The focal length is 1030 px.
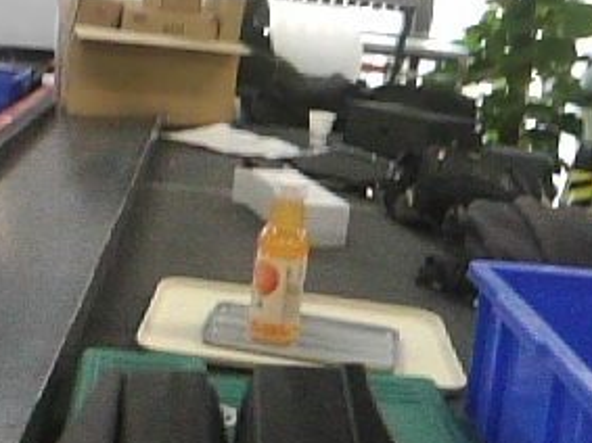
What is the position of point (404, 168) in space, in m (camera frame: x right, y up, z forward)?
(0.219, 0.108, 2.103)

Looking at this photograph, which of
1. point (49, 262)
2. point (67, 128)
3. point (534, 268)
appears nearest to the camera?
point (534, 268)

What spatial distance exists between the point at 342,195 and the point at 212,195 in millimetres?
306

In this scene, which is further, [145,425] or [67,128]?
[67,128]

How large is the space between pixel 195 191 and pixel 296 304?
0.811m

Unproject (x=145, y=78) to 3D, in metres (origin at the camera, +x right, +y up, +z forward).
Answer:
(-0.399, 0.380, 2.706)

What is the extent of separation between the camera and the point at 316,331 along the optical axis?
1297 millimetres

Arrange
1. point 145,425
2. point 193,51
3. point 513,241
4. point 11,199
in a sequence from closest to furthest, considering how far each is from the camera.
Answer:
point 145,425 < point 513,241 < point 11,199 < point 193,51

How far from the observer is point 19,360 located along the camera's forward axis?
1.028 meters

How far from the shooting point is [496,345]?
1001 millimetres

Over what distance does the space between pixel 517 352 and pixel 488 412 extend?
101 mm

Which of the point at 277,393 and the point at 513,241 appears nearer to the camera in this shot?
the point at 277,393

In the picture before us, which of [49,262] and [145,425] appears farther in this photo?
[49,262]

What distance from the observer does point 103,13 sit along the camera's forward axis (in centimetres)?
269.3

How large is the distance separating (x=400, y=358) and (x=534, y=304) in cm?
21.9

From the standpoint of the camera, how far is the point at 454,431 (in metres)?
0.908

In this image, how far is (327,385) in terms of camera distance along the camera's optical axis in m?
0.112

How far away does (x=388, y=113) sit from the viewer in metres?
2.619

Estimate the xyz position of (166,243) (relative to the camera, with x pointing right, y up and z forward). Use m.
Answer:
(-0.205, -0.035, 1.627)

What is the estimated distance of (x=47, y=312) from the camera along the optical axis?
3.851 ft

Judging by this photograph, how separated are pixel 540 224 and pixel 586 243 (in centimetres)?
7.0

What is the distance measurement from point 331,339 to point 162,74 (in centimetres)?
158.5

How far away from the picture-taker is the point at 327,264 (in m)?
1.634
